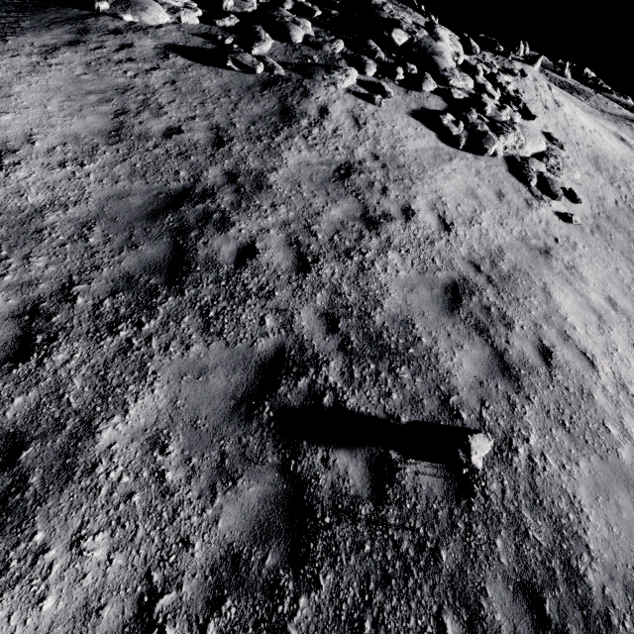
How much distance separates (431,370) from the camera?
16.5ft

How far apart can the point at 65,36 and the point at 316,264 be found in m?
9.74

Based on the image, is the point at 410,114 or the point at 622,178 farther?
the point at 622,178

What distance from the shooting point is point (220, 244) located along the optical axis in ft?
18.8

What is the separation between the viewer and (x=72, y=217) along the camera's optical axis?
552 centimetres

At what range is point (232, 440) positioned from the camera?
3883 mm

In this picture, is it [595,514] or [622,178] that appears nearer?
[595,514]

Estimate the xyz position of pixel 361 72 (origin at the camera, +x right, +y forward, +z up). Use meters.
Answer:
(1.51, 10.85, 8.36)

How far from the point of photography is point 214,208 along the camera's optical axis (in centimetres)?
627

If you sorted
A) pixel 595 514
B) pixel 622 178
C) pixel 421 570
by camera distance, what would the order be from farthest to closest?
pixel 622 178 > pixel 595 514 > pixel 421 570

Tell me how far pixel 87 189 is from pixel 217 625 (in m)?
6.97

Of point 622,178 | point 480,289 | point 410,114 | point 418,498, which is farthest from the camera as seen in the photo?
point 622,178

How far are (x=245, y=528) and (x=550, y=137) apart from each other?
1746cm

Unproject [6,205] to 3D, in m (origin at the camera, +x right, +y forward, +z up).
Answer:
(-5.24, 5.35, 1.88)

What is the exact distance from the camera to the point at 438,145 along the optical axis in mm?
10156

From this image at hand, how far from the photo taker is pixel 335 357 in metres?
4.88

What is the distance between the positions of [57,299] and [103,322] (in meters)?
0.76

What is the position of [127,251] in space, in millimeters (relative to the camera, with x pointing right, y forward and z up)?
(-3179, 5312, 1104)

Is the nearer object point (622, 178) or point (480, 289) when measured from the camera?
point (480, 289)

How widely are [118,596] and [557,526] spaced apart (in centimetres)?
491

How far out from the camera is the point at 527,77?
1706cm

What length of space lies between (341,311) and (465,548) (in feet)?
11.6

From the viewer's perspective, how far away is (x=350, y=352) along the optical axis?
4.98m
